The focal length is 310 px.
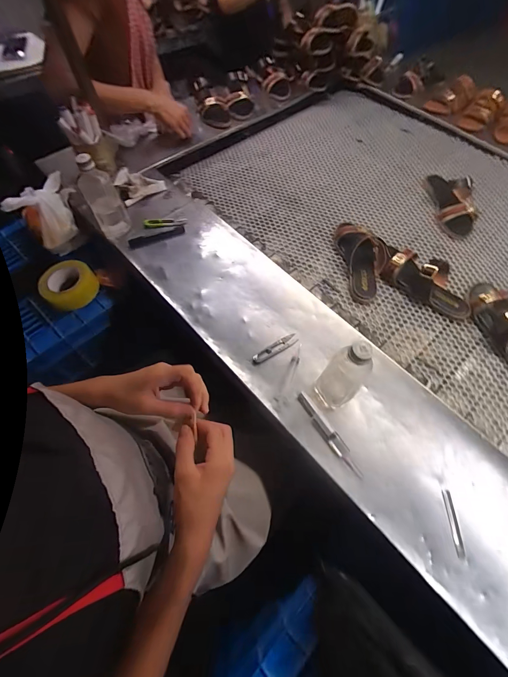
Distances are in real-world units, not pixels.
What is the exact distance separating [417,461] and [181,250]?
634 millimetres

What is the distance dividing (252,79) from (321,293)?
91.0 centimetres

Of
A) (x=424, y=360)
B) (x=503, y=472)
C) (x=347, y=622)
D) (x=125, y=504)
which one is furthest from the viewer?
(x=424, y=360)

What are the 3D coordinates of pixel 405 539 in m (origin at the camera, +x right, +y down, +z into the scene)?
(0.225, 0.297, 0.456)

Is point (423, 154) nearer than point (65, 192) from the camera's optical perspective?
No

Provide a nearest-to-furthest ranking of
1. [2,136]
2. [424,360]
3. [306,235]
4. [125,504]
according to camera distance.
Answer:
1. [125,504]
2. [424,360]
3. [306,235]
4. [2,136]

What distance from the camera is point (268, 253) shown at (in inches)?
29.69

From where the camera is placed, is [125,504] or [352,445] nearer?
[125,504]

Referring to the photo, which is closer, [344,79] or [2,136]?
[344,79]

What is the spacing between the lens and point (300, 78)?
1.117 m

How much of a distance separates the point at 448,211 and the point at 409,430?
23.87 inches

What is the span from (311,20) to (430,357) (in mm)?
1150

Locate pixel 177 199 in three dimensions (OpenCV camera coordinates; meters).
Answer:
(-0.204, -0.370, 0.820)

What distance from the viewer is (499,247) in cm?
77.9

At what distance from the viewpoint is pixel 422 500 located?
480 mm

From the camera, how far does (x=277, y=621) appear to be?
0.524m

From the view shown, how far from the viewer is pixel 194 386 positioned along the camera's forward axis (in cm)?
40.7

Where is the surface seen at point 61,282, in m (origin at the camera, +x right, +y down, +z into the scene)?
(-0.477, -0.140, 0.764)

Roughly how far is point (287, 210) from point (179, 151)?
1.215ft

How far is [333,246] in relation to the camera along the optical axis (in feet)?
2.511

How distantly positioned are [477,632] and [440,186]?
0.974 m

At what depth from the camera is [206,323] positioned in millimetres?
625

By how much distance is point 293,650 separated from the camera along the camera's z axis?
478 mm
